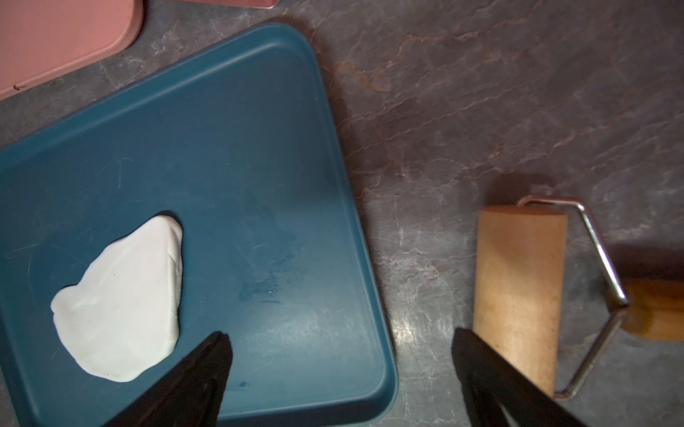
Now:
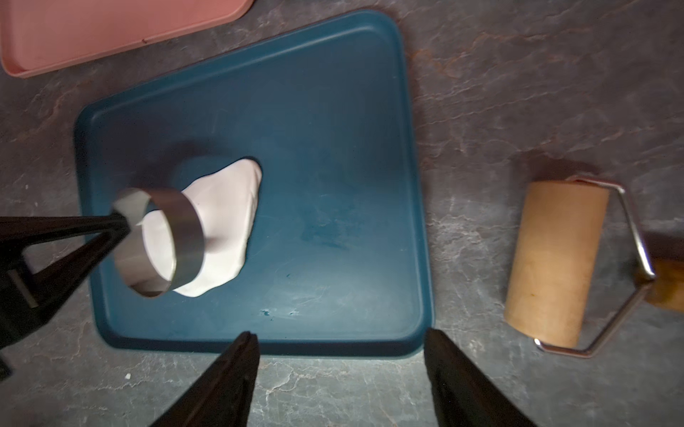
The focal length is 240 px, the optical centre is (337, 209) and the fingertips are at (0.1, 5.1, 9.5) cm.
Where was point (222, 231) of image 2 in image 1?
[144, 304]
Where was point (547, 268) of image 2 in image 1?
[510, 314]
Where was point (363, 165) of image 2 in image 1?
[295, 205]
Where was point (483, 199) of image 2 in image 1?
[434, 228]
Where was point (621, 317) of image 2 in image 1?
[597, 350]
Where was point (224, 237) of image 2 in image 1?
[148, 310]
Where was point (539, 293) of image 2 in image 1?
[504, 343]
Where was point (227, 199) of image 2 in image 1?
[144, 266]
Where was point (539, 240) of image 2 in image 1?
[497, 281]
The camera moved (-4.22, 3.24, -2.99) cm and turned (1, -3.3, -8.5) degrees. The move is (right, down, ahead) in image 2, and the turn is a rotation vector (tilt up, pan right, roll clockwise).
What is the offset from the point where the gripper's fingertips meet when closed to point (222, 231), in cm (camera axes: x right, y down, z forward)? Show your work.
In image 1: (144, 304)
Lens distortion: small
With the camera's turn undone = (144, 304) rotated by (-1, 3.3, 8.5) degrees = (153, 277)
Disparity in x = 153 - 222 = -69 px
Pixels from centre = 153 - 337 = -184 px
Depth = (focal length * move right - pixels from centre * move ahead) / disparity = (240 * (-4.22) - (-184) * (-2.99)) / (-69) = (-1012.8 - 550.16) / (-69) = -1562.96 / (-69) = 22.7 cm
Right of the camera ≈ -10.9 cm
Down from the camera ≈ 1.9 cm
Offset = (right, down, depth) - fingertips = (-10.9, 1.9, 22.7) - (0.1, 5.1, 9.5) = (-11.0, -3.2, 13.2) cm
If I closed now, would that point be between the fingertips? no
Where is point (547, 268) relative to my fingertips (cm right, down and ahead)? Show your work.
In image 1: (510, 314)
Lens distortion: small
With the camera's turn undone = (510, 314) rotated by (-1, 3.3, 8.5) degrees = (515, 351)
Disparity in y = 351 - 268 = 83 px
Pixels from centre = 351 - 209 = 142 px
Depth = (focal length * move down - pixels from centre * move ahead) / disparity = (240 * 3.24 - 142 * (-2.99)) / 83 = (777.6 - (-424.58)) / 83 = 1202.18 / 83 = 14.5 cm
Right of the camera ≈ 12.7 cm
Down from the camera ≈ 3.3 cm
Offset = (right, down, depth) - fingertips = (12.7, 3.3, 14.5) - (0.1, 5.1, 9.5) = (12.6, -1.8, 5.0) cm
If I closed now, would that point be between the fingertips? no
